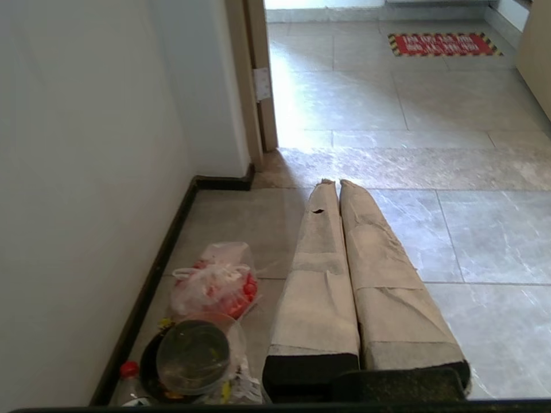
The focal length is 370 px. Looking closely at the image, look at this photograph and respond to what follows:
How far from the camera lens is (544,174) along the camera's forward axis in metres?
1.164

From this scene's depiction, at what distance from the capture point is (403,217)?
3.529 feet

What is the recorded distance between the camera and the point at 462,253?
953mm

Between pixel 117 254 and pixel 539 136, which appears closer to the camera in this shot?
pixel 117 254

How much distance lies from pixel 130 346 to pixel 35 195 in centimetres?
40.6

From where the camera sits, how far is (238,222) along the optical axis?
3.671ft

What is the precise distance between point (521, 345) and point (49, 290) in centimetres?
90.2

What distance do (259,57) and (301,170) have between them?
38.5 cm

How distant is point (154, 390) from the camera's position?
2.344ft

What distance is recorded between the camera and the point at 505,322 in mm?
791

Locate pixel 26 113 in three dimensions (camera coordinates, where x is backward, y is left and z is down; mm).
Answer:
(-571, 358, -135)

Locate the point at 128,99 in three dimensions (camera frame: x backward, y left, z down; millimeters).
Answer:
(-840, 315, -231)

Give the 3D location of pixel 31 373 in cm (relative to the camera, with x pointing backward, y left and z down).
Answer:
(-58.1, 36.2, 25.0)

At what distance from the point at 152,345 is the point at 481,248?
0.832m

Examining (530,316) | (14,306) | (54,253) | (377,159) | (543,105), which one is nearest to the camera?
(14,306)

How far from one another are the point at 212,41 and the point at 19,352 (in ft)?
2.498

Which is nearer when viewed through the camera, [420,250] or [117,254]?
[117,254]

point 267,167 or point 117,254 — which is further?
point 267,167

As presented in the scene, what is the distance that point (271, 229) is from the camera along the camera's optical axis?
1.086 m

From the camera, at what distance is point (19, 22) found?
22.06 inches

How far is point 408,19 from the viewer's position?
254.6 centimetres

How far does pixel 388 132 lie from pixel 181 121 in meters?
0.787

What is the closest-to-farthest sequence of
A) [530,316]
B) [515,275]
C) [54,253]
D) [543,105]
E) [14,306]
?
[14,306], [54,253], [530,316], [515,275], [543,105]
